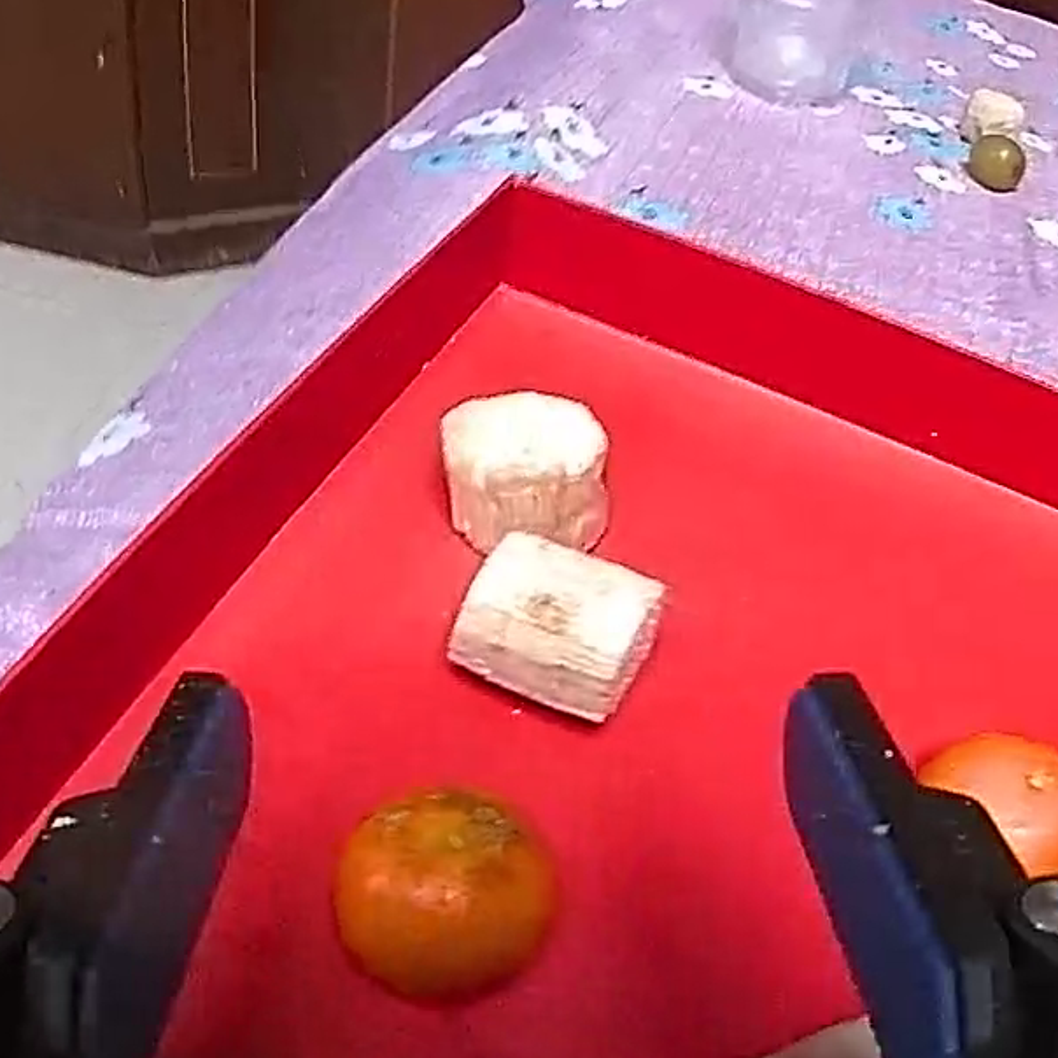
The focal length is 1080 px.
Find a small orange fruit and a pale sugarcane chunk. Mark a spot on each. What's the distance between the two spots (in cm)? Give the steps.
Small orange fruit: pixel (440, 895), depth ~ 13.8 cm
Pale sugarcane chunk: pixel (557, 626), depth ~ 17.9 cm
Gap across the image ~ 3.5 cm
Depth gap = 17.9 - 13.8 = 4.1 cm
Total distance = sqrt(gap across the image**2 + depth gap**2) = sqrt(3.5**2 + 4.1**2) = 5.4 cm
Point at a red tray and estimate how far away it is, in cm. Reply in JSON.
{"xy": [839, 491], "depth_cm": 25.5}
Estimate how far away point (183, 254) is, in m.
1.59
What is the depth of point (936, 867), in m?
0.08
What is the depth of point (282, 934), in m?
0.15
